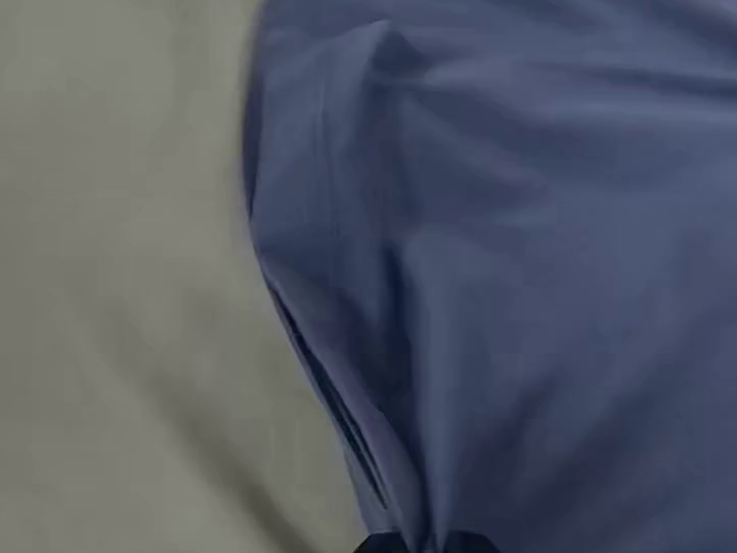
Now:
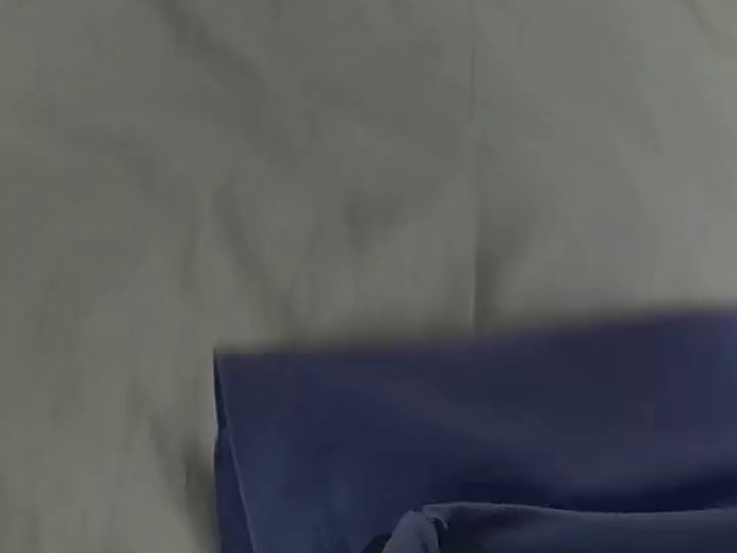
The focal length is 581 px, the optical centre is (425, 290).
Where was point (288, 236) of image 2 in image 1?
[315, 512]
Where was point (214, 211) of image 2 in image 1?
[198, 449]
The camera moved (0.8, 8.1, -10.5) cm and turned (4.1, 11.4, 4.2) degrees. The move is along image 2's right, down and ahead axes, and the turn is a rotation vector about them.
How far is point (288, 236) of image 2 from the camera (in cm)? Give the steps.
In image 1: (315, 512)
Lens distortion: too large to triangulate
Estimated depth ≈ 21.7 cm
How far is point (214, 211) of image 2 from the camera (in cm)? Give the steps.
In image 1: (198, 449)
Lens distortion: too large to triangulate
Estimated depth ≈ 21.6 cm
